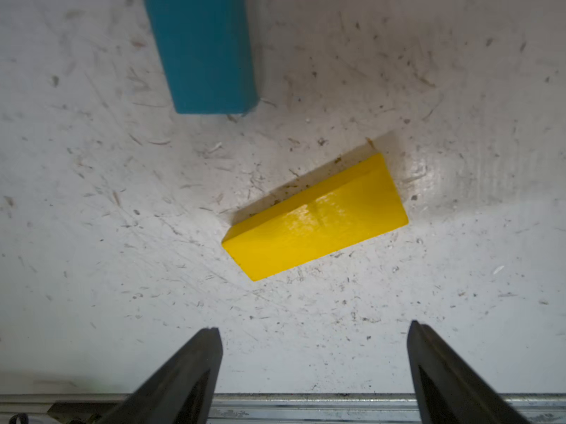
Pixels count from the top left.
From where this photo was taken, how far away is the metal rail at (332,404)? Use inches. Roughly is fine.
9
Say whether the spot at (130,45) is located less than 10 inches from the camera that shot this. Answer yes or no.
Yes
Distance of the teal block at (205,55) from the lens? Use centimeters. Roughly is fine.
9
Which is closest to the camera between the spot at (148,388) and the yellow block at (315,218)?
spot at (148,388)
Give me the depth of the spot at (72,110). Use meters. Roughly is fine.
0.12
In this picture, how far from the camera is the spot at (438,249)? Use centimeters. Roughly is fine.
12
